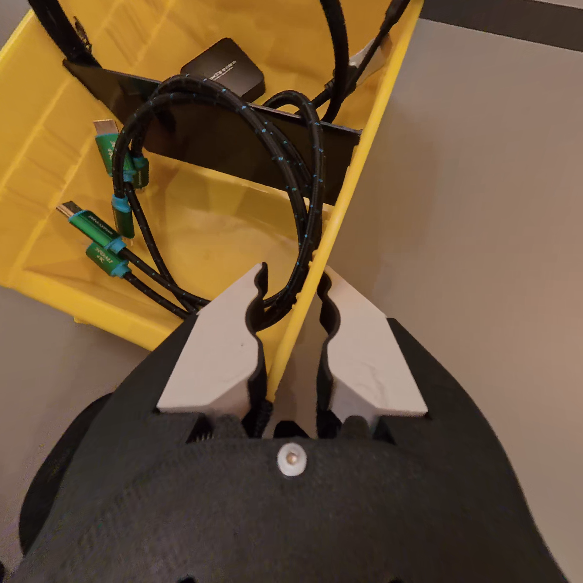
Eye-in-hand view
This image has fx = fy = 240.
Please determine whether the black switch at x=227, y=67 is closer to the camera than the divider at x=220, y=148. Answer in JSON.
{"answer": false}
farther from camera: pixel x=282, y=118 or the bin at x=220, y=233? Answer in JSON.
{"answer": "bin at x=220, y=233"}
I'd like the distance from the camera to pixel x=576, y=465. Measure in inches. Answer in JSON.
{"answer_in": 6.1}
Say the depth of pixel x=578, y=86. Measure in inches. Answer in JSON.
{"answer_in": 8.1}
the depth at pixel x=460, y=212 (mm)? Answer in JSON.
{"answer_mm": 194}
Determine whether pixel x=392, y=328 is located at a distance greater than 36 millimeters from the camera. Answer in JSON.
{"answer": true}
